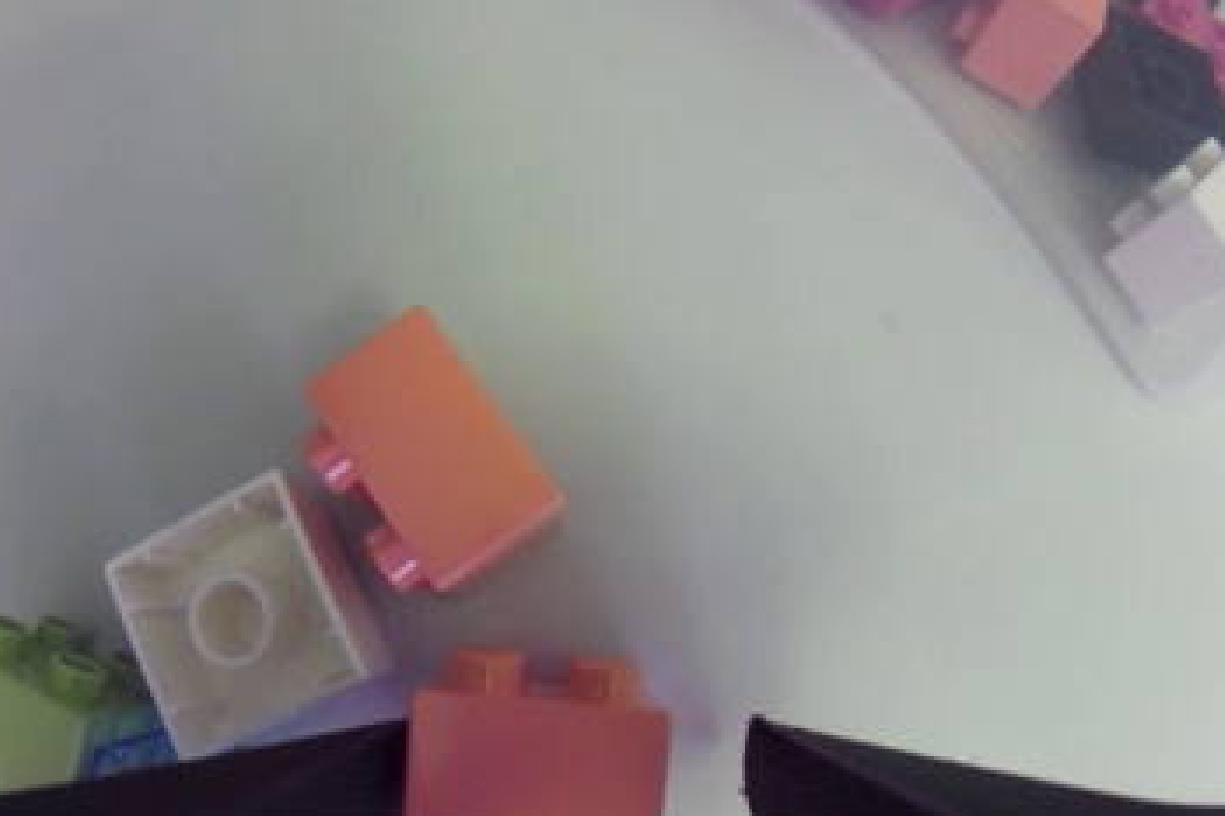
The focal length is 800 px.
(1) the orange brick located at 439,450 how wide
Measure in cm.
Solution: 2.0 centimetres
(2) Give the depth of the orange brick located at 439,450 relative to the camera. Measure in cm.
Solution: 9.5 centimetres
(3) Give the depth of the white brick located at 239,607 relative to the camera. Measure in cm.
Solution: 10.4 centimetres
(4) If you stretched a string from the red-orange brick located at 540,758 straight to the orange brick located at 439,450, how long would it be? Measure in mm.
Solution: 39 millimetres
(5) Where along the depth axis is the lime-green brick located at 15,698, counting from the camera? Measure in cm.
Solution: 8.9 centimetres
